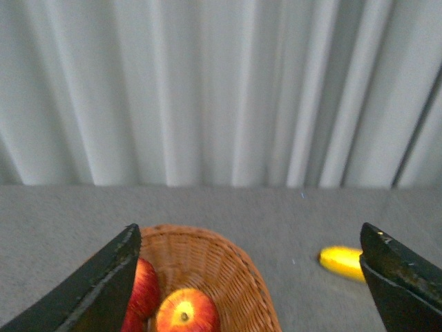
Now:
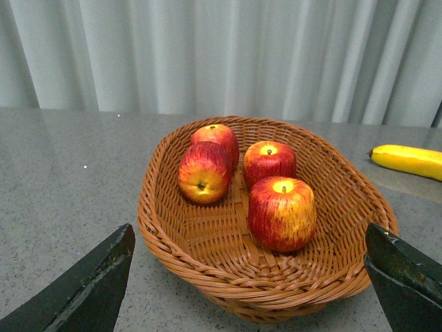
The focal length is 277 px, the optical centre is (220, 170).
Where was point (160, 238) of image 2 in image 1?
out of view
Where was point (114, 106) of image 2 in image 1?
[41, 179]
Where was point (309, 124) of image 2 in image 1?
[261, 192]
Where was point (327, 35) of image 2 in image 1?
[274, 99]
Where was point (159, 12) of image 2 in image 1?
[76, 85]
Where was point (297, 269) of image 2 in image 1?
out of view
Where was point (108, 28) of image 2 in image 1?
[19, 100]
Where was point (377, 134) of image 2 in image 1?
[333, 206]
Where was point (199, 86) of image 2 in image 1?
[138, 152]
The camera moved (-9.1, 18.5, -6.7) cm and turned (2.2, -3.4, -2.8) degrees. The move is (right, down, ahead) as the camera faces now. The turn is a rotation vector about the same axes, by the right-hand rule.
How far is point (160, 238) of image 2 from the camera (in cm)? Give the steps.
Same point in image 1: out of view, so can't triangulate
Depth: about 21.3 cm
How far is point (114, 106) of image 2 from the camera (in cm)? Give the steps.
Same point in image 1: (41, 179)
Lens distortion: small
Without the rotation = (41, 179) rotated by (-2.2, 3.4, 2.8) degrees = (63, 181)
Parallax in y = 181 - 106 = 75 px
Pixels from centre = 181 - 170 = 11 px
Depth = (focal length * move down - pixels from centre * move ahead) / parallax = (277 * 18.5 - 11 * (-6.7)) / 75 = (5124.5 - (-73.7)) / 75 = 5198.2 / 75 = 69.3 cm
